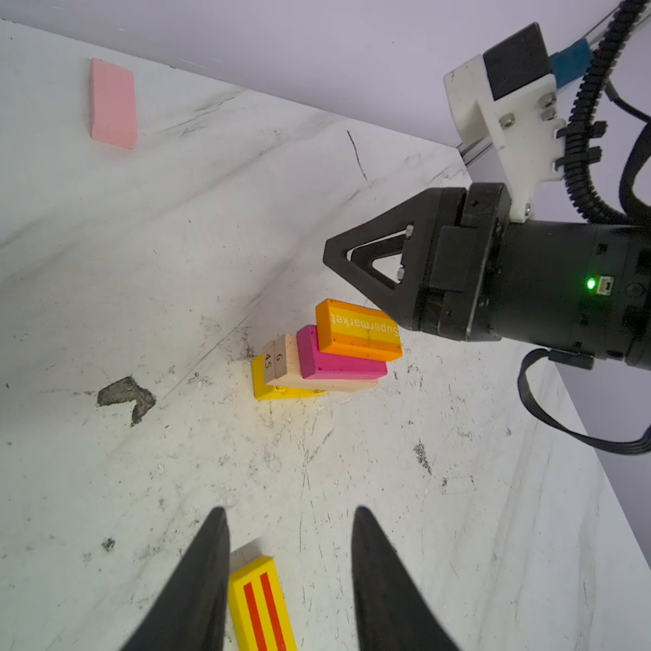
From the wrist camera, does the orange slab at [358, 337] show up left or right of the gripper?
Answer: right
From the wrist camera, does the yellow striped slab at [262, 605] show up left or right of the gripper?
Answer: left
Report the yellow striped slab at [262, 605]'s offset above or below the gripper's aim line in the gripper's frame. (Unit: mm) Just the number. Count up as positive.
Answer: -143
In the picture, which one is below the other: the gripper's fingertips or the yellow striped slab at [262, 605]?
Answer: the yellow striped slab at [262, 605]
